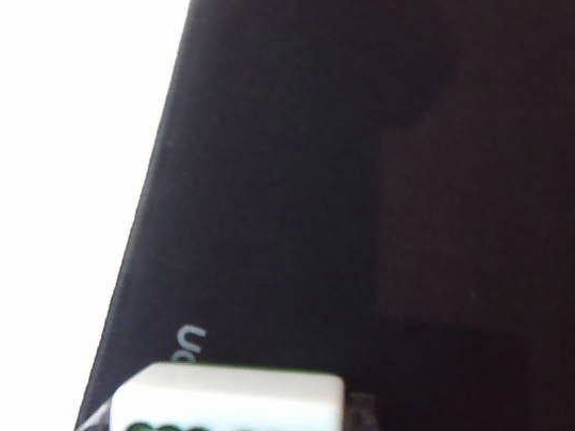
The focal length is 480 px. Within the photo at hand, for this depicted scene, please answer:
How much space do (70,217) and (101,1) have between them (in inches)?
2.13

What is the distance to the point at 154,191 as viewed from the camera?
0.115m

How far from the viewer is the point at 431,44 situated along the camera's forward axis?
103 mm

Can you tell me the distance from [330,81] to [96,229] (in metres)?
0.068

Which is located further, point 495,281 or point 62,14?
point 62,14

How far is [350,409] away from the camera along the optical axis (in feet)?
0.306

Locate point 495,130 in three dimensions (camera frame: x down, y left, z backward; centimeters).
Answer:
(-1.7, -4.3, -10.1)

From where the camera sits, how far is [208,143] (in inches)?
4.44

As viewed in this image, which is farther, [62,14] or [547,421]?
[62,14]

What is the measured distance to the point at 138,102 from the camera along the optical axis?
11.8 cm

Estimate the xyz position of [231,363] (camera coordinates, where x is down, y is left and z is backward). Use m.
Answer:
(0.035, 0.013, -0.112)

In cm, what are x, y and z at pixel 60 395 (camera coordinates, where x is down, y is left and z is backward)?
(4.6, 5.9, -12.3)

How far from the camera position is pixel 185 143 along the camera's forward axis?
0.114m

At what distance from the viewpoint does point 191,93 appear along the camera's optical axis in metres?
0.114

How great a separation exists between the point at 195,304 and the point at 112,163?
0.134ft

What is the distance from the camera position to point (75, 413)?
0.122 metres

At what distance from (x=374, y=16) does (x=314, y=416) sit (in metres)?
0.082

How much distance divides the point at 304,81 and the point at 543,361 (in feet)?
0.254

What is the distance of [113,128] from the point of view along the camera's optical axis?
12.0 cm

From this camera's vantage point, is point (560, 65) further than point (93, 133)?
No

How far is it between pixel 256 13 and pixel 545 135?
0.067 m
